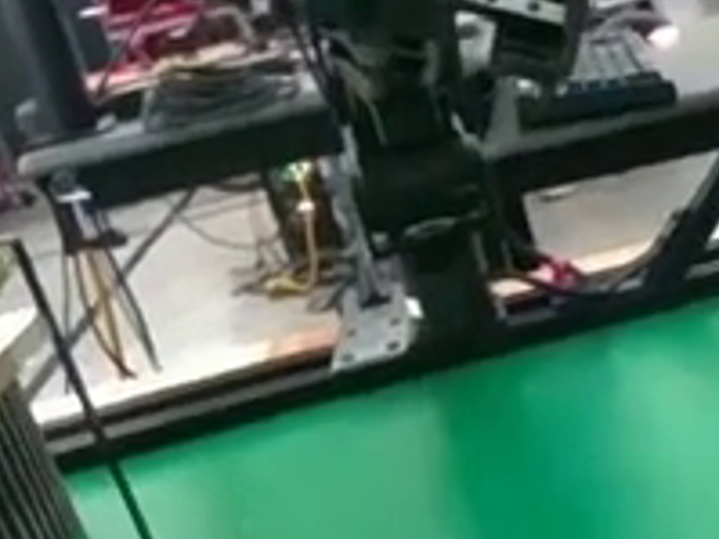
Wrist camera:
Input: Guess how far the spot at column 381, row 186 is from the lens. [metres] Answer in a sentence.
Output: The z-distance from the camera to the spot at column 381, row 186 is 0.734 m.
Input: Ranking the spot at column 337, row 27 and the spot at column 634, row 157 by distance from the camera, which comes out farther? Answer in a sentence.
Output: Of the spot at column 337, row 27 and the spot at column 634, row 157, the one sitting further away is the spot at column 634, row 157.
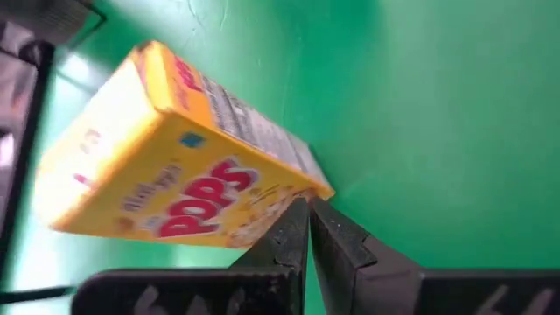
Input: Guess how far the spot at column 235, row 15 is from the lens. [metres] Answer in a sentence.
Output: The z-distance from the camera to the spot at column 235, row 15 is 0.280 m.
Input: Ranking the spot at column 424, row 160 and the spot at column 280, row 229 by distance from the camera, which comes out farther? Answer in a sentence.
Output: Of the spot at column 424, row 160 and the spot at column 280, row 229, the one sitting further away is the spot at column 424, row 160.
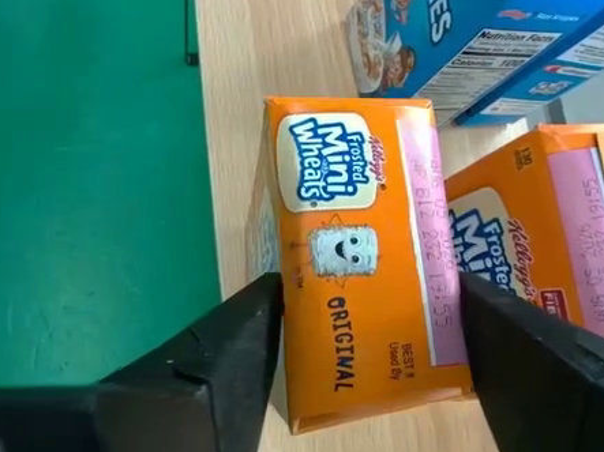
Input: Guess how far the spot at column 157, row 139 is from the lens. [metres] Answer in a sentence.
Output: The z-distance from the camera to the spot at column 157, row 139 is 0.362 m.
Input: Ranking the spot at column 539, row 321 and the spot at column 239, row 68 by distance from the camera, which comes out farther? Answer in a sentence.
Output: Of the spot at column 539, row 321 and the spot at column 239, row 68, the one sitting further away is the spot at column 239, row 68.
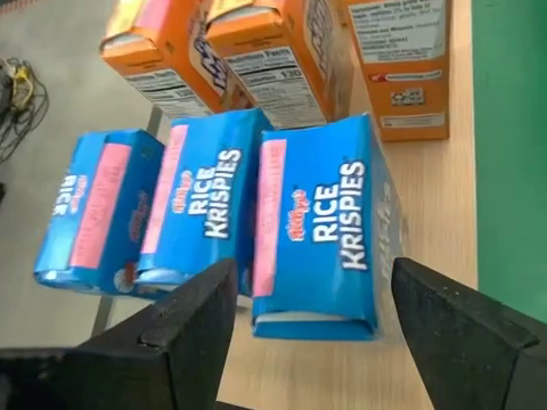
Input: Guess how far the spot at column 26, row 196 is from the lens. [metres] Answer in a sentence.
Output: The z-distance from the camera to the spot at column 26, row 196 is 2.046 m.
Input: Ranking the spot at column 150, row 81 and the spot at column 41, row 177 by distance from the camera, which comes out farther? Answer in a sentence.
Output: Of the spot at column 150, row 81 and the spot at column 41, row 177, the one sitting further away is the spot at column 41, row 177.
